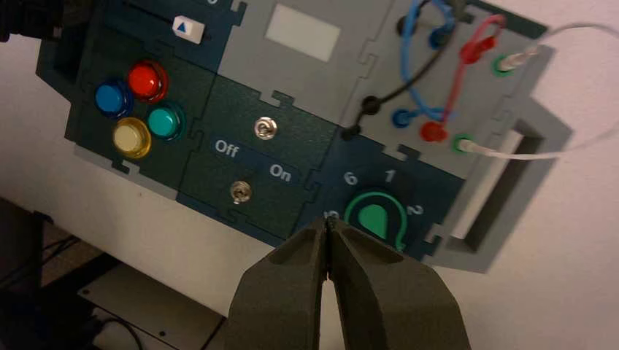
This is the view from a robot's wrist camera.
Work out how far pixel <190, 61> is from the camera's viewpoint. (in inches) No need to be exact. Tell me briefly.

9 in.

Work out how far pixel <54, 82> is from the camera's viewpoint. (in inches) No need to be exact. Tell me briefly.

10 in.

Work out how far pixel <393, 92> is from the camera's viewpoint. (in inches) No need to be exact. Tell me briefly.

9 in.

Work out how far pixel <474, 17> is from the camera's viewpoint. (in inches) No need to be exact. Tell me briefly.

8 in.

